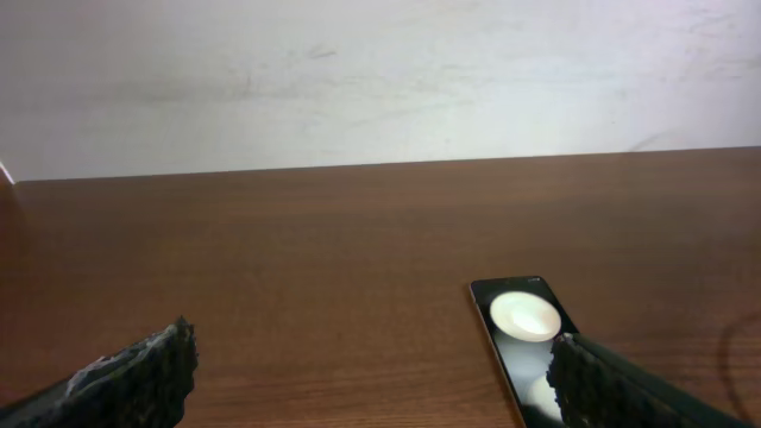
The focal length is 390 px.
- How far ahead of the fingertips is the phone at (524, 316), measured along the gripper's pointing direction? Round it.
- Roughly 7 inches
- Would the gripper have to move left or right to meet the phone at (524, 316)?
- Right
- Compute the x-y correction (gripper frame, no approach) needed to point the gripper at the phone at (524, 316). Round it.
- Right by 5 inches; down by 6 inches
